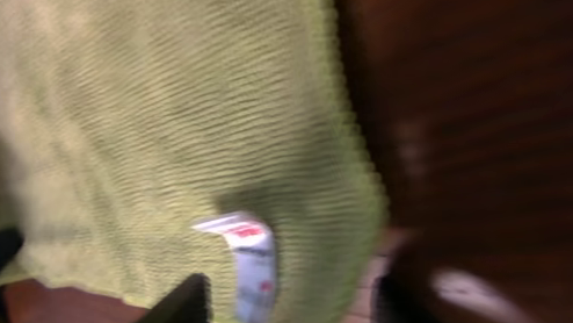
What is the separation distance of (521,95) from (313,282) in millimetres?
65

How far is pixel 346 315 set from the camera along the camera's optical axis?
105 mm

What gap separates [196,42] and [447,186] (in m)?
0.076

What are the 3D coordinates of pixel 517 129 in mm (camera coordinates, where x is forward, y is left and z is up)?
(68, -42, 6)

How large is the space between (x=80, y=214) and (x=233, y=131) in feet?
0.395

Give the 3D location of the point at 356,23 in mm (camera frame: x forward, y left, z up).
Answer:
(80, -15, 29)

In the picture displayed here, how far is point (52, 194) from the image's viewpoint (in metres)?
0.196

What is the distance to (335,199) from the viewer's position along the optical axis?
0.090m

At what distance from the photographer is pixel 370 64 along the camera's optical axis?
0.081m

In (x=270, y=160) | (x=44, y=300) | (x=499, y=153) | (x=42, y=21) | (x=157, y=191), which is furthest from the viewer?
(x=44, y=300)

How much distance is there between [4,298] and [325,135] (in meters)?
0.394

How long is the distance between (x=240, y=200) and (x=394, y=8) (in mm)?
65

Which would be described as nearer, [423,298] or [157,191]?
[423,298]

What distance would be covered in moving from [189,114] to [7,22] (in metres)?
0.126

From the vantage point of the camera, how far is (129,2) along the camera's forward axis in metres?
0.119

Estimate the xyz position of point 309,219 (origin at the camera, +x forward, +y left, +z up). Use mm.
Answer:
(95, -6, -15)

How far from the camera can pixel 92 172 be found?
0.526 ft

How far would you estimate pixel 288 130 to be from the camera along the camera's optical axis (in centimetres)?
9.5

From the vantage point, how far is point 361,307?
101mm

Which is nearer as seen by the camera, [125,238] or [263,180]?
[263,180]

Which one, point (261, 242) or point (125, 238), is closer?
point (261, 242)

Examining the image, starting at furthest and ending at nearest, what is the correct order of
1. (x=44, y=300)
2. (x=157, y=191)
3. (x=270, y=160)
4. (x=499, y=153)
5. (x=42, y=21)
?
(x=44, y=300) > (x=42, y=21) > (x=157, y=191) > (x=270, y=160) > (x=499, y=153)

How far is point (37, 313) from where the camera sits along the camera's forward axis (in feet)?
0.958
